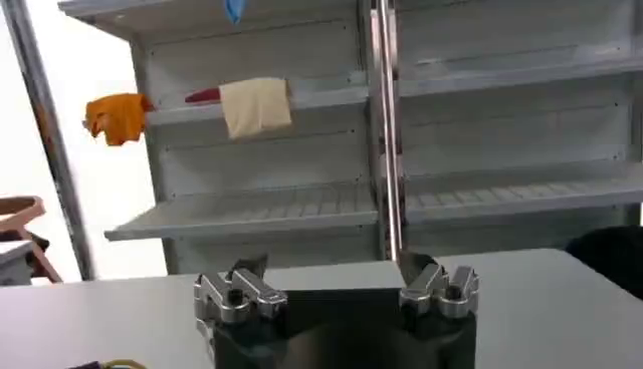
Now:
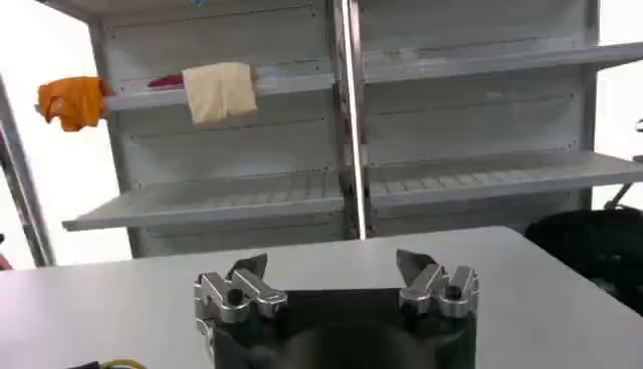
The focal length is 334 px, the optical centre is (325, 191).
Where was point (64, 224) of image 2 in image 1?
[106, 233]
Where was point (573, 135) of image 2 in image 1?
[618, 147]
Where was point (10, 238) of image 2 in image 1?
[54, 245]
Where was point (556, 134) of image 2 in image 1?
[600, 146]
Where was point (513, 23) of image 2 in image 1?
[553, 31]
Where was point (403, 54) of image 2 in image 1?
[435, 67]
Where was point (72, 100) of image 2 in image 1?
[116, 116]
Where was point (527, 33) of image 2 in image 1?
[568, 41]
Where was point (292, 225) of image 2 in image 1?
[322, 237]
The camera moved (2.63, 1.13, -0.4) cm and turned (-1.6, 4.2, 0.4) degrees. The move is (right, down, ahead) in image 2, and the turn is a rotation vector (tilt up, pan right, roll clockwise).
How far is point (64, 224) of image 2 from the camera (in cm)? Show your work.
In image 1: (106, 233)
Lens distortion: small
Without the rotation = (106, 233) rotated by (1.6, -4.2, -0.4) degrees = (70, 227)
Disparity in x = 70 - 64 = 6 px, too small to triangulate
Depth by eye ≈ 106.0 cm
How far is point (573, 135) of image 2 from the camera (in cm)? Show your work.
In image 1: (618, 147)
Lens distortion: small
Without the rotation = (618, 147) rotated by (1.6, -4.2, -0.4) degrees = (578, 138)
Disparity in x = 578 - 573 = 5 px, too small to triangulate
Depth by eye ≈ 133.9 cm
